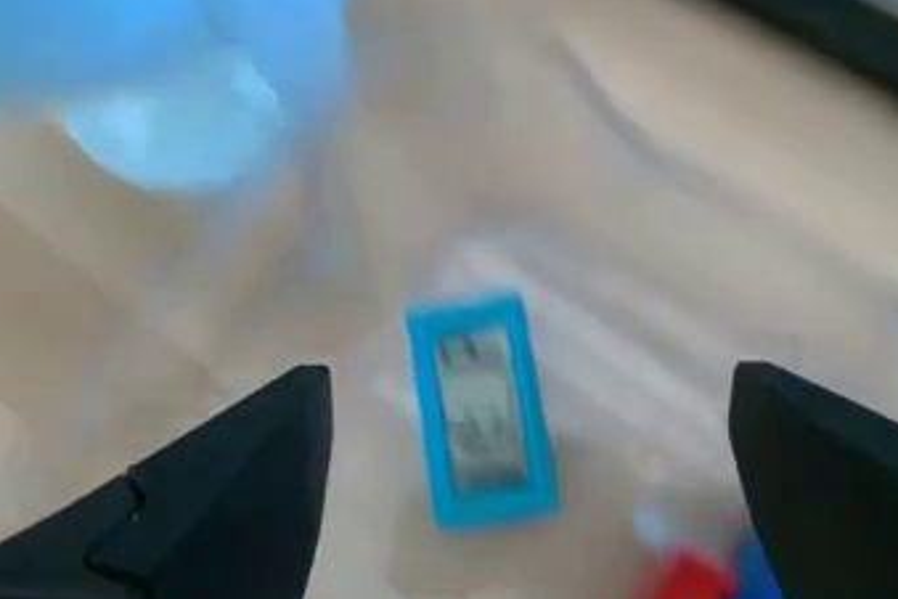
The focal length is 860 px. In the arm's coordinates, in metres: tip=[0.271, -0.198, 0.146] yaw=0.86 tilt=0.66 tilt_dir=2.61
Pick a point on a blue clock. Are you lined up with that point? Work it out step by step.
Blue clock: pixel (483, 412)
Where the gripper would land if it went straight down: (564, 464)
Gap right in the picture ≈ -0.022 m
Gap up in the picture ≈ 0.014 m
Picture right, in the arm's axes = (cos(yaw), sin(yaw)) = (cos(0.86), sin(0.86)) = (0.652, 0.758)
Picture up, in the arm's axes = (-sin(yaw), cos(yaw)) = (-0.758, 0.652)
Move = gap right · picture right + gap up · picture up = -0.022 · (0.652, 0.758) + 0.014 · (-0.758, 0.652) = (-0.025, -0.008) m
Goal = tip + move = (0.271, -0.198) + (-0.025, -0.008) = (0.246, -0.206) m
Distance to move = √((-0.025)² + (-0.008)²) = 0.026 m
Lined up (within 0.02 m)? 0.026 ≥ 0.02, so no
